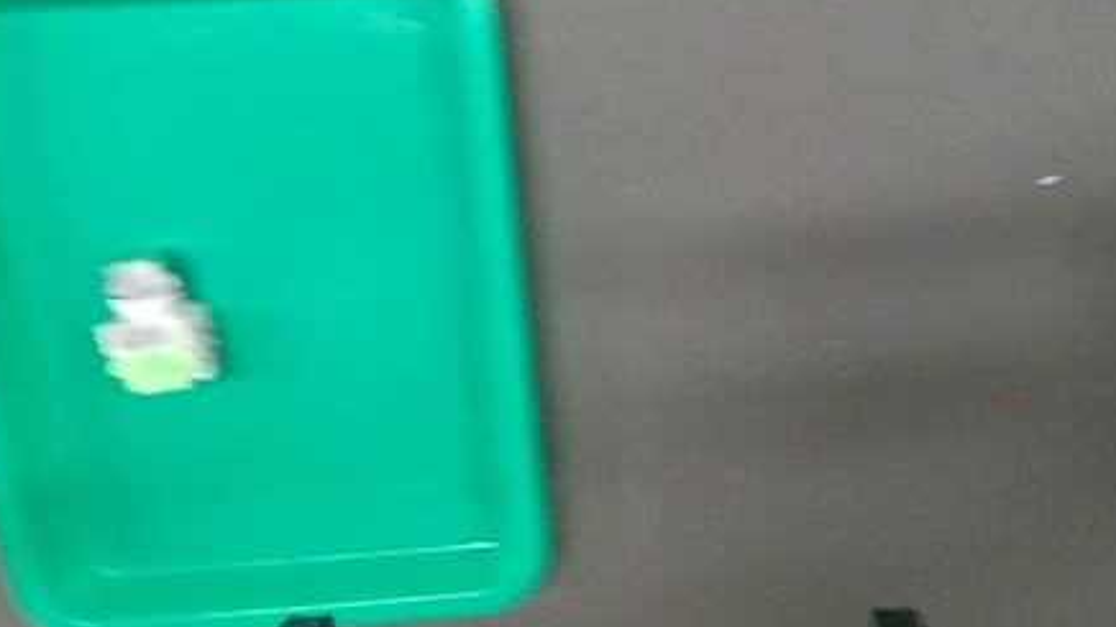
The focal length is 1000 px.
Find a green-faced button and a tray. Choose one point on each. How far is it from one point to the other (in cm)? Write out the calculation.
Green-faced button: pixel (157, 326), depth ≈ 45.4 cm
Tray: pixel (334, 175), depth ≈ 47.0 cm
Offset across the image ≈ 10.5 cm
Depth offset = 47.0 - 45.4 = 1.6 cm
Distance = sqrt(offset across the image^2 + depth offset^2) = sqrt(10.5^2 + 1.6^2) = 10.6 cm
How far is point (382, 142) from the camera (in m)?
0.47
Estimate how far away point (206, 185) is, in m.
0.47
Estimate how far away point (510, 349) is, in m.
0.47
